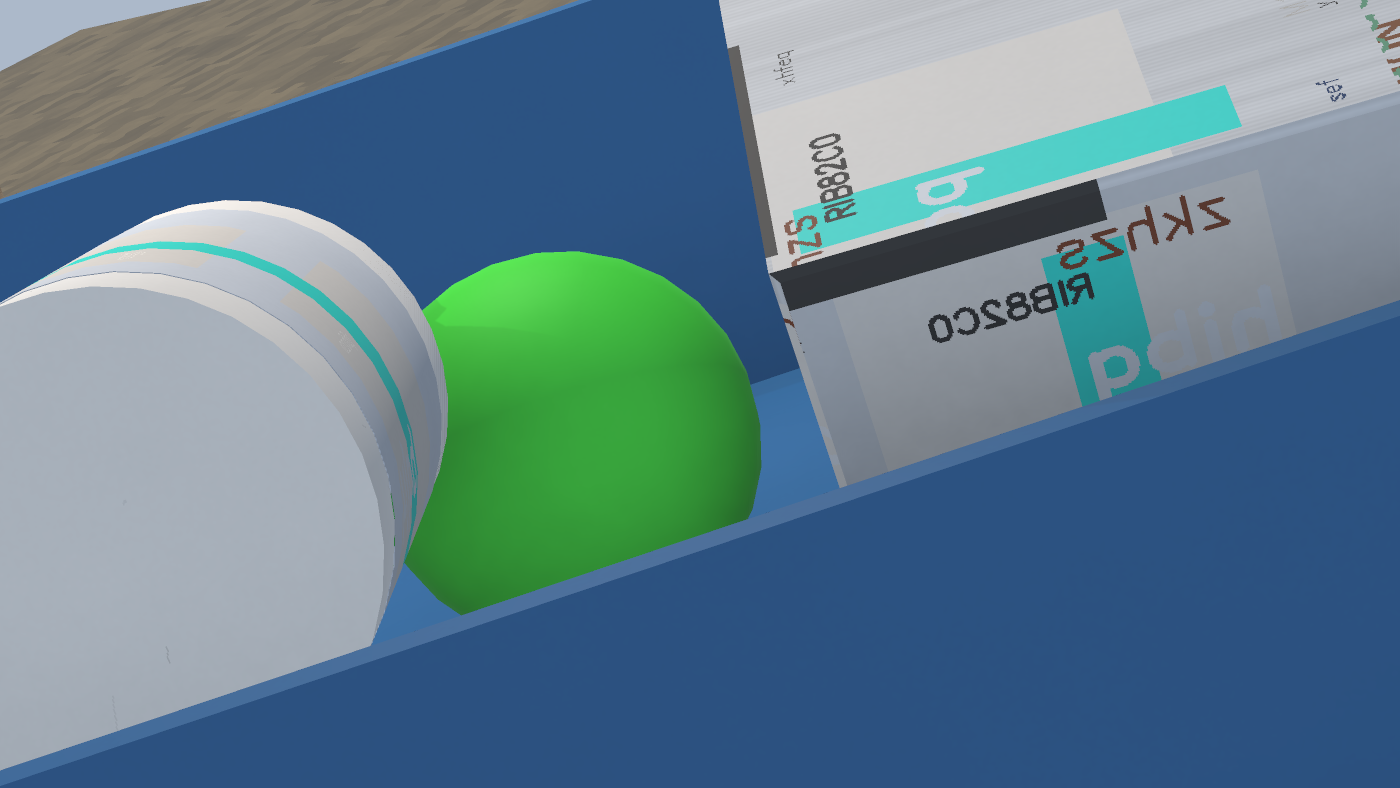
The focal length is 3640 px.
Calculate the distance from the surface at (x=742, y=277) to the surface at (x=269, y=270).
1) 739 millimetres
2) 221 millimetres
3) 404 millimetres
=> 2)
Measured from the camera, is the bottle seen at (x=203, y=466) farther than the ball seen at (x=578, y=426)?
1) No
2) Yes
=> 1)
Compared with the surface at (x=513, y=256), is the surface at (x=1020, y=398) closer to the camera?
1) Yes
2) No
=> 1)
Give me the range from the camera to the surface at (x=306, y=118).
1) 610 millimetres
2) 299 millimetres
=> 1)
In this picture, how far from the camera is the surface at (x=269, y=270)?
1) 675 millimetres
2) 407 millimetres
=> 2)
What's the 3D distance the ball seen at (x=578, y=426) to the bottle seen at (x=203, y=466)?
1) 86 millimetres
2) 136 millimetres
=> 2)
Tell me how far into the scene the surface at (x=95, y=366) sits, measured from the camera.
1) 689 millimetres
2) 364 millimetres
=> 2)
whats closer to the camera the surface at (x=906, y=132) or the surface at (x=742, y=277)
1) the surface at (x=742, y=277)
2) the surface at (x=906, y=132)
=> 2)
